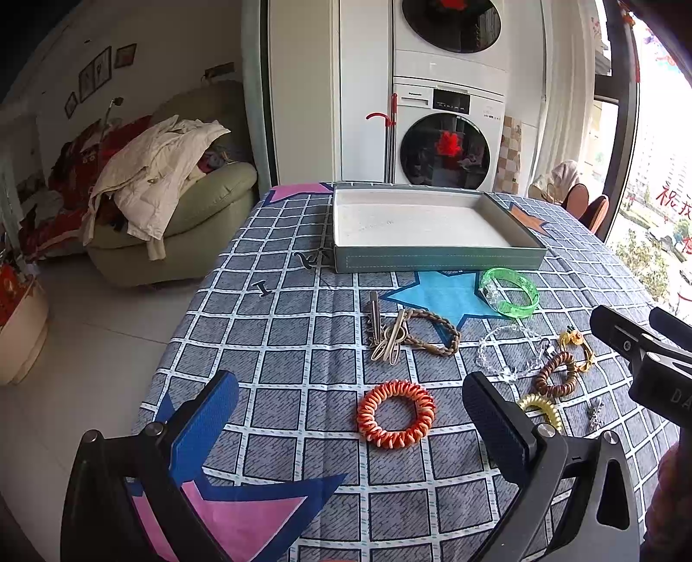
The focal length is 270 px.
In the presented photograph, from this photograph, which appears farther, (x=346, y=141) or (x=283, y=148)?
(x=346, y=141)

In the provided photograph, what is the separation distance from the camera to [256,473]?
0.143 meters

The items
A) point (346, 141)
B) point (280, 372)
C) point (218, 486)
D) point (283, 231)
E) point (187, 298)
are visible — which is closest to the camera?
point (218, 486)

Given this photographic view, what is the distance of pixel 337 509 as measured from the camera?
0.127 m

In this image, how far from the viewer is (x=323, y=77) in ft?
2.594

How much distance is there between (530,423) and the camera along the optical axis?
0.065m

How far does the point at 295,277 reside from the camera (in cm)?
30.4

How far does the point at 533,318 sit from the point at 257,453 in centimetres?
29.5

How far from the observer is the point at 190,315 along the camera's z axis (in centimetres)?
25.4

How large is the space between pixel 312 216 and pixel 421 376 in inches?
12.75

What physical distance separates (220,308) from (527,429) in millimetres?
285

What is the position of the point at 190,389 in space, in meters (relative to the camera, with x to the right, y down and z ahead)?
(-0.135, 0.080, 0.190)

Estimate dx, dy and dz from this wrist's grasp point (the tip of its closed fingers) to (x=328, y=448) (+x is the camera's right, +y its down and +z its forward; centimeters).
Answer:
(-1.3, 6.8, 2.9)

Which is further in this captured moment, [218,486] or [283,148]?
[283,148]

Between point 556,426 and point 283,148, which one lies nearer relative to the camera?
point 556,426

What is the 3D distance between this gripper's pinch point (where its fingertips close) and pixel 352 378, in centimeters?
7.7

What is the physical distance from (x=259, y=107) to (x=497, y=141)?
119.6 cm

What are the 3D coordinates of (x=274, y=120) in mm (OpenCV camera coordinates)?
(-313, -742, 922)

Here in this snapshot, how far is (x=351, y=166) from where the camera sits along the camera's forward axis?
133.9 centimetres

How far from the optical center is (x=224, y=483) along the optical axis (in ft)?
0.442

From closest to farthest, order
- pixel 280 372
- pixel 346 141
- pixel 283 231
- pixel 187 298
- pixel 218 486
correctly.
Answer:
1. pixel 218 486
2. pixel 280 372
3. pixel 283 231
4. pixel 187 298
5. pixel 346 141

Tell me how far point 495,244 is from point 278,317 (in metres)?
0.321

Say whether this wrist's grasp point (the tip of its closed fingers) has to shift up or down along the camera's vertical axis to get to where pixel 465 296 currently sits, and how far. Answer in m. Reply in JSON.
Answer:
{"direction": "up", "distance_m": 0.034}

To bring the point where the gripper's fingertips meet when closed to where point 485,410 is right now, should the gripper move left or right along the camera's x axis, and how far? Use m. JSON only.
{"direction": "right", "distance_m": 0.051}

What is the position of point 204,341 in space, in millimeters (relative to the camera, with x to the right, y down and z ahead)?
(-141, 44, 231)

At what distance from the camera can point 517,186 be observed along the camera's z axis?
1.282m

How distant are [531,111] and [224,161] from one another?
1.746 m
